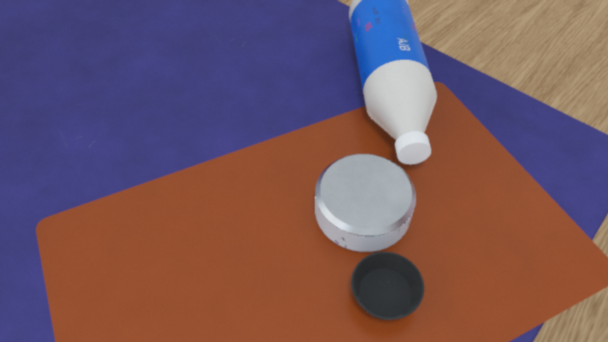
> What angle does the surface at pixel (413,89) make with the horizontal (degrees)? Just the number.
28
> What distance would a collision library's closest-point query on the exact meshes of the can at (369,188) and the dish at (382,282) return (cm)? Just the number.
0.9
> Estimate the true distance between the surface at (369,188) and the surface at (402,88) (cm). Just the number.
10.2
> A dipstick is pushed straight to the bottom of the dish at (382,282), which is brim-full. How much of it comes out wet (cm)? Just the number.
1.5
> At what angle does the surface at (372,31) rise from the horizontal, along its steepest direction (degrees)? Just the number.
37
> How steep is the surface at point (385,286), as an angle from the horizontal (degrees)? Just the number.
0
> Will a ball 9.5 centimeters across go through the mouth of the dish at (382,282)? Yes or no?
No
